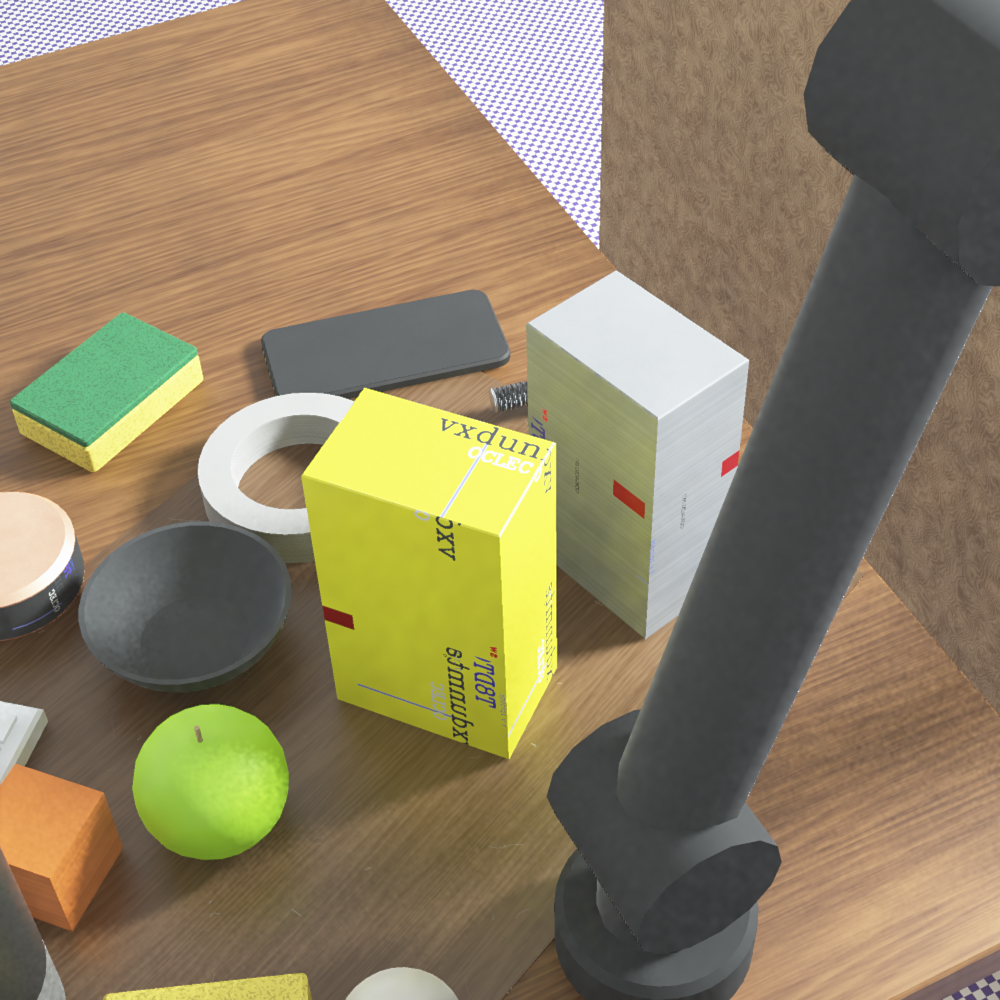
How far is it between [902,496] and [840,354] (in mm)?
842

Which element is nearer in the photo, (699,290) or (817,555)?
(817,555)

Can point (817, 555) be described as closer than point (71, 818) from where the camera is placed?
Yes

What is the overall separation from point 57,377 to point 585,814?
48.2 cm

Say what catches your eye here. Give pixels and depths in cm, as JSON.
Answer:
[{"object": "phone", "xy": [387, 347], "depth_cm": 105.0}, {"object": "box", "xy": [634, 442], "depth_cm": 80.4}]

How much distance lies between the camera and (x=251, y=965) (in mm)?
774

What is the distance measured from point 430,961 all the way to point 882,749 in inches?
9.88

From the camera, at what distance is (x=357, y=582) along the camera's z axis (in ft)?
2.603

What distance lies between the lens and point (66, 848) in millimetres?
763

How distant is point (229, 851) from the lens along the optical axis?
785 millimetres

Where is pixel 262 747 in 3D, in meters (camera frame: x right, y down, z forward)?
(-0.111, 0.115, 0.787)

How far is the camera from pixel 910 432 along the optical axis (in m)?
0.551

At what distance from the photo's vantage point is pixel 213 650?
2.936 ft

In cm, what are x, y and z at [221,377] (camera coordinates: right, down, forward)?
(-17.3, -7.6, 104.9)

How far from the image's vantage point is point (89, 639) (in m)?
0.862

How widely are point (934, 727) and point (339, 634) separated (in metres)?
0.304

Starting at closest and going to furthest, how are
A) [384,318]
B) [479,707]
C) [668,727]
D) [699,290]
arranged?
[668,727] → [479,707] → [384,318] → [699,290]

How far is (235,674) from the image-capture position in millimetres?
854
